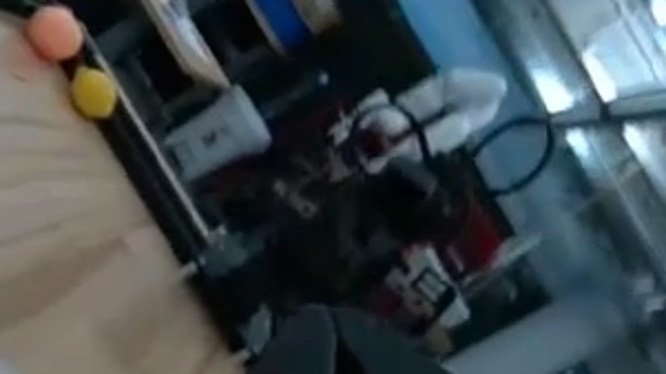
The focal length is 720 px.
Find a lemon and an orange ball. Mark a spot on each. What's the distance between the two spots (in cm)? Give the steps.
Lemon: pixel (91, 91), depth ≈ 73.3 cm
Orange ball: pixel (54, 34), depth ≈ 70.4 cm
Difference across the image ≈ 6.0 cm
Depth difference = 73.3 − 70.4 = 2.9 cm
Distance = √(difference across the image² + depth difference²) = √(6.0² + 2.9²) = 6.7 cm
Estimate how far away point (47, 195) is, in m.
0.552
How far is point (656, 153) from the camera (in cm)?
401.3
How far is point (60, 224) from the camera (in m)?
0.546
